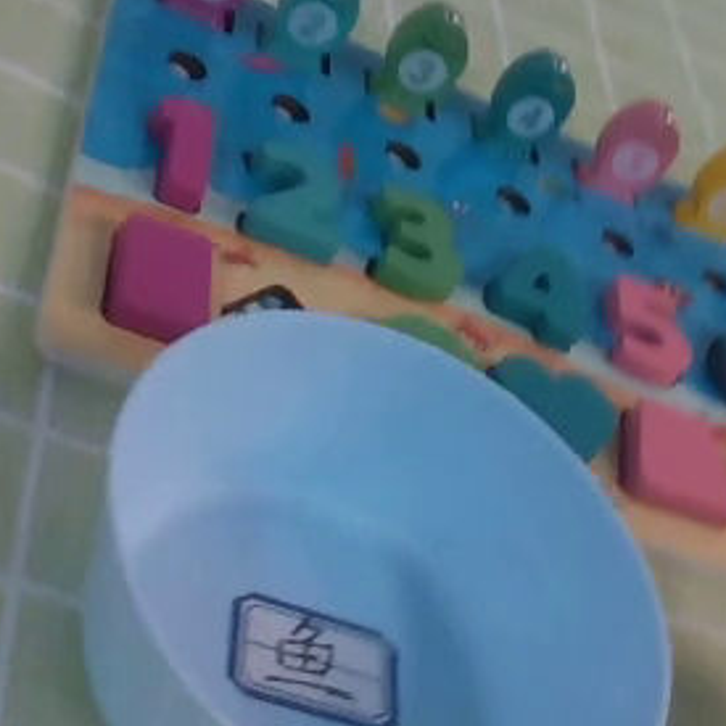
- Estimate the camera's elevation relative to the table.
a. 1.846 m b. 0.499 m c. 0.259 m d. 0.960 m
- c
